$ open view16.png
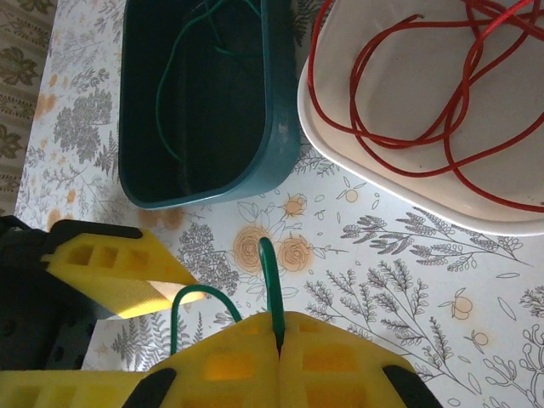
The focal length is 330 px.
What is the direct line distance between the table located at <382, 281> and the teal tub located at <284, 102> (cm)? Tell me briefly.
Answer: ~14.0 cm
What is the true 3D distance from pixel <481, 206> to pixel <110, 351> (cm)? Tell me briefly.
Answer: I get 39.2 cm.
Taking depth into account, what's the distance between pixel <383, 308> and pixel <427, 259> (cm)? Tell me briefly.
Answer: About 4.4 cm apart.
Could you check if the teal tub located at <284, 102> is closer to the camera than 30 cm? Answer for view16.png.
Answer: Yes.
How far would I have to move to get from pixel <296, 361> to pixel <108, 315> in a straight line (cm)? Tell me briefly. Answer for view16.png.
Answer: About 14.4 cm, straight-line.
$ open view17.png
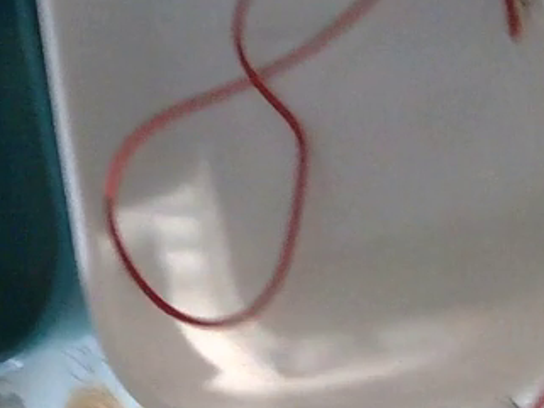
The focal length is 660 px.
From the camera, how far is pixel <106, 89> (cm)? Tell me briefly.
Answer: Pixel <106, 89> sits about 26.0 cm away.
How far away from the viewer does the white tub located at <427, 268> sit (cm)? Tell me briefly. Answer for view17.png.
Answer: That's 23.8 cm.
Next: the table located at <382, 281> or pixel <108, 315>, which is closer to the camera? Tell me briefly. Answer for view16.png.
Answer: The closer one is pixel <108, 315>.
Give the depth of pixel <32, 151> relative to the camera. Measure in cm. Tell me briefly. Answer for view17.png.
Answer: I'd estimate 33.3 cm.
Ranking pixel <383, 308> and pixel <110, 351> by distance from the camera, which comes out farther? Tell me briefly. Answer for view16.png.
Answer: Farther: pixel <110, 351>
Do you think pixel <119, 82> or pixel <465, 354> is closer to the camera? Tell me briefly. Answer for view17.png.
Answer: Pixel <465, 354> sits closer.
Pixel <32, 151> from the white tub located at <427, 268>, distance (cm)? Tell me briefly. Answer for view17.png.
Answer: The distance is about 20.7 cm.
